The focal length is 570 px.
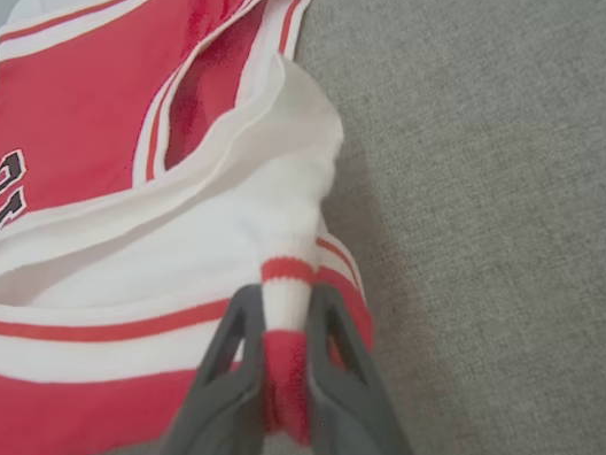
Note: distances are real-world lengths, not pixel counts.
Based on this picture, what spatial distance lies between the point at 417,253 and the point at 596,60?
71mm

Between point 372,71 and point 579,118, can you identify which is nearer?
point 579,118

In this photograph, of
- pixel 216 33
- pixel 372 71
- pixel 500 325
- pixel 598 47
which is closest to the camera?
pixel 500 325

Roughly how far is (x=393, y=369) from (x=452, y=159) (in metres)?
0.060

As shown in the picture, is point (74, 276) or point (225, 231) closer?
point (225, 231)

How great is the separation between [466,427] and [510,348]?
21mm

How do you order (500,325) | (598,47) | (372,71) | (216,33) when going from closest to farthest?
1. (500,325)
2. (598,47)
3. (372,71)
4. (216,33)

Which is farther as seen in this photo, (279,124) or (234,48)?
(234,48)

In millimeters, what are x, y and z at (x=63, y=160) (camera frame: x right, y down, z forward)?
(-94, -27, 224)

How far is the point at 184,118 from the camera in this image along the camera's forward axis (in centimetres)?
20.3

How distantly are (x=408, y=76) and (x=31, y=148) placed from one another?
16.2cm

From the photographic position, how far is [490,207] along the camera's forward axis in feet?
0.480

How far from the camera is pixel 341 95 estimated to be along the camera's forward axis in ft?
0.618

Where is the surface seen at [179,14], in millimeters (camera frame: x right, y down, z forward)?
(-49, -86, 228)

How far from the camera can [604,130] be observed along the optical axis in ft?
0.463

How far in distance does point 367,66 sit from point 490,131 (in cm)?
5.2

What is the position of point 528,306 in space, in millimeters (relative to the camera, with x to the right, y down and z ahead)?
(53, 18, 131)

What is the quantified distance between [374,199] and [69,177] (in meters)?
0.123

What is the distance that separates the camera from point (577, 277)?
12.9 centimetres

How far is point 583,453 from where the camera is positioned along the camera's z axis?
114 mm

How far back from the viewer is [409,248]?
15.2 cm

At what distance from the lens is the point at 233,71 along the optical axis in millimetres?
206

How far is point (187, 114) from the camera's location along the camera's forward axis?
20.4 cm
